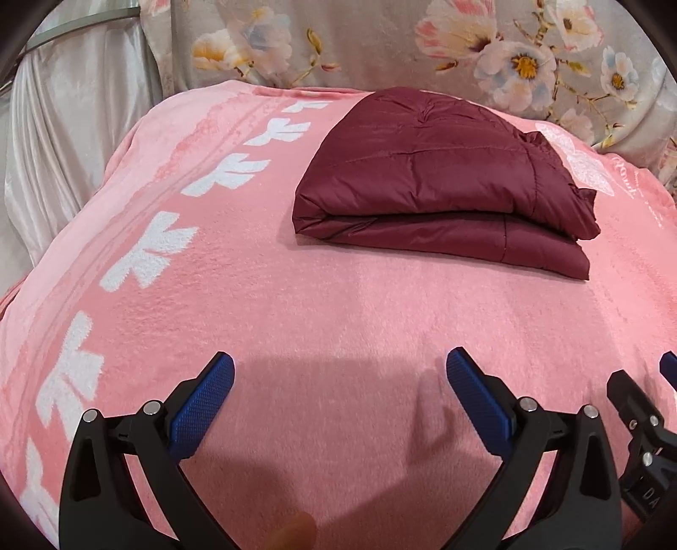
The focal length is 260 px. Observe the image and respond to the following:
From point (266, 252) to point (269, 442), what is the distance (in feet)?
0.427

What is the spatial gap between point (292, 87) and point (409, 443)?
0.694 m

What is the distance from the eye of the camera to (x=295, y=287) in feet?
0.533

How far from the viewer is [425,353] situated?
126 millimetres

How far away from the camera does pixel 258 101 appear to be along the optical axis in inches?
17.86

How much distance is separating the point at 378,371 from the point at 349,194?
4.11 inches

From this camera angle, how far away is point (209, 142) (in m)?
0.368

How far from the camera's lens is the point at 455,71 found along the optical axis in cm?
39.3

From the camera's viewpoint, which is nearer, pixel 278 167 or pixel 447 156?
pixel 447 156

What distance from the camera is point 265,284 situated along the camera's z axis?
16.6 cm

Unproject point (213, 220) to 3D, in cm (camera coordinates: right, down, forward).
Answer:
(-11.8, -5.1, 22.3)

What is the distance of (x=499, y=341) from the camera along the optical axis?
0.123 meters

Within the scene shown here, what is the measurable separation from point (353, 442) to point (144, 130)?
647mm

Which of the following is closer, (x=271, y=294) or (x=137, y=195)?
(x=271, y=294)

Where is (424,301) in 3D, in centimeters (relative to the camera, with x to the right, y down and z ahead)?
(5.1, 1.6, 14.7)

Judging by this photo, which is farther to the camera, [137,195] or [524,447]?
[137,195]

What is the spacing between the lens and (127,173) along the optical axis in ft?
1.104

